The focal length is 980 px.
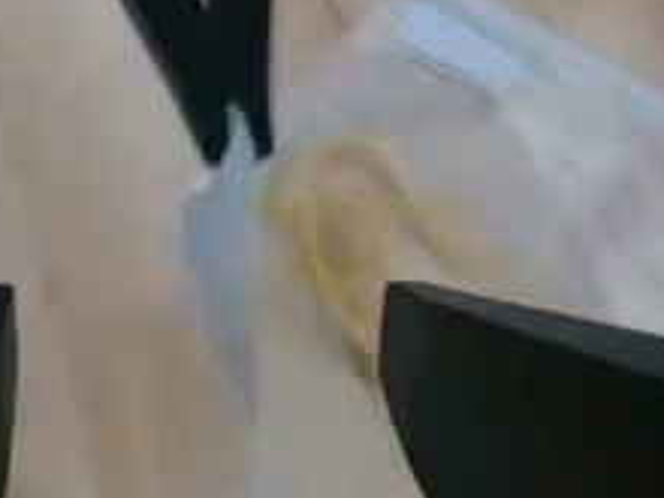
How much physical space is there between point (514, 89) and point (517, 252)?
0.217 ft

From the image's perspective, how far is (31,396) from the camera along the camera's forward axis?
0.938ft

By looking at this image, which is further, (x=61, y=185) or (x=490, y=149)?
(x=490, y=149)

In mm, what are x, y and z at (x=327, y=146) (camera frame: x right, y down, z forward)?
(-3, -36, 345)

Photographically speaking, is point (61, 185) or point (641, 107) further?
point (641, 107)

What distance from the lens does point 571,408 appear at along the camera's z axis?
8.2 cm

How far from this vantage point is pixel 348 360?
0.312 meters

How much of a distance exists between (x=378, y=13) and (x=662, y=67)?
0.104 metres

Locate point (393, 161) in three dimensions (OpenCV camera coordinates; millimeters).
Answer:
(20, -30, 347)

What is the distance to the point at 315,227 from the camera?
329 millimetres

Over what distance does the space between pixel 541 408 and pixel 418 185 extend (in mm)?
262

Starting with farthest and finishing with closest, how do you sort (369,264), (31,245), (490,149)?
1. (490,149)
2. (369,264)
3. (31,245)

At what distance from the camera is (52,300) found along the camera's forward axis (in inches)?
11.82

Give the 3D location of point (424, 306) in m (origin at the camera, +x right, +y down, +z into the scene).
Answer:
(0.009, 0.006, 0.104)

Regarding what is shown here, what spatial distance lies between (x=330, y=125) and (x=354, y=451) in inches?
4.47

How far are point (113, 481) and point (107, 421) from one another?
0.058 ft

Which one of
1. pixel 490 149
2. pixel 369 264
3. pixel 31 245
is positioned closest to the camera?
pixel 31 245

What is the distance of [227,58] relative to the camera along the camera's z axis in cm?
16.1

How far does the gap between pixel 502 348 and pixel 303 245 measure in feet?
0.773

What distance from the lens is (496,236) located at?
0.341 metres

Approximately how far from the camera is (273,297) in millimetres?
315

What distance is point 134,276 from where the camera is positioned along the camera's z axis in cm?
30.9

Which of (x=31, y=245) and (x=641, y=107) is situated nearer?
(x=31, y=245)
